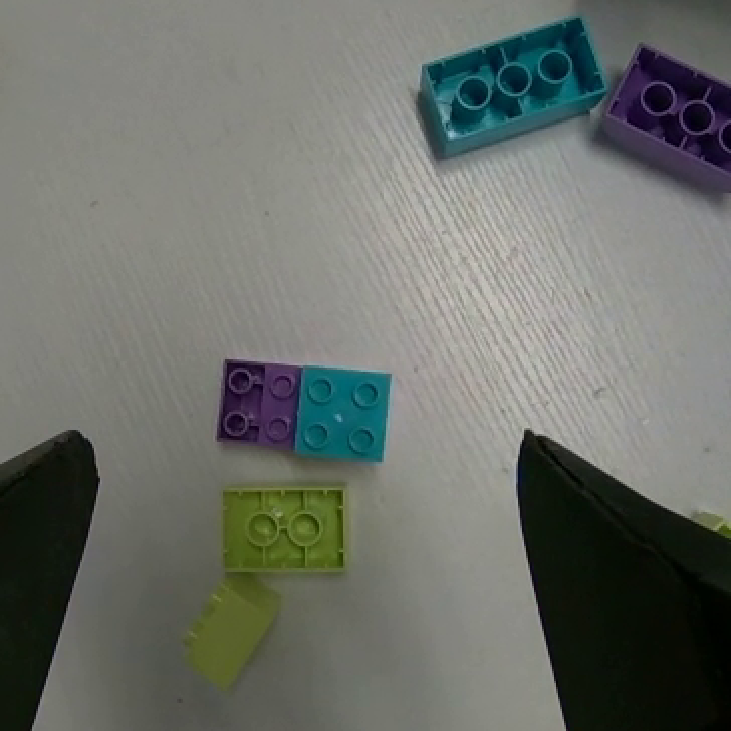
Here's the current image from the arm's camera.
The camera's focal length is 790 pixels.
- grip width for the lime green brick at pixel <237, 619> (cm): 2.2
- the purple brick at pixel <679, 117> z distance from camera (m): 0.292
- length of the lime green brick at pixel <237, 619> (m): 0.038
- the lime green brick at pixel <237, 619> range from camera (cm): 28.4
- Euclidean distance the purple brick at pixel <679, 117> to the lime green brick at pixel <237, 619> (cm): 24.7
